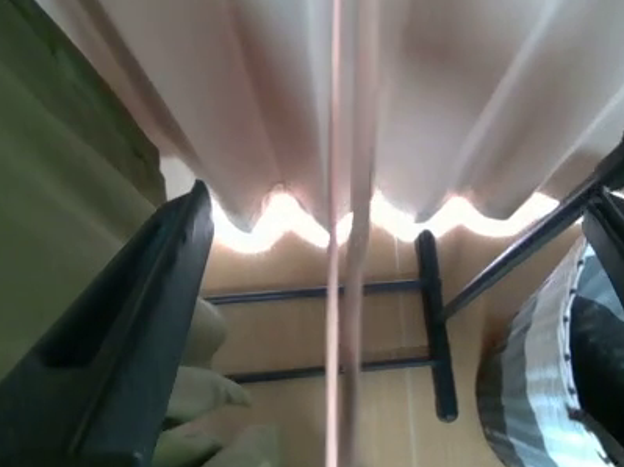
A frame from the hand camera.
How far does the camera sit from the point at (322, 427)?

Around 38.5 in.

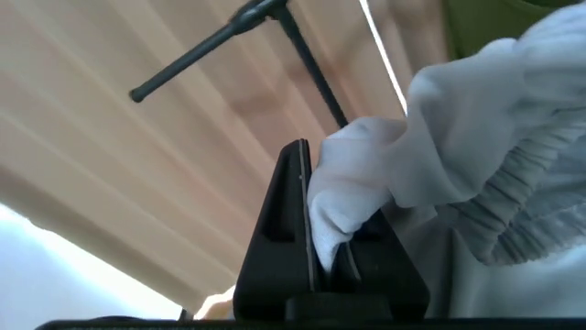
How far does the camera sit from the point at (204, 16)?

Around 24.8 in.

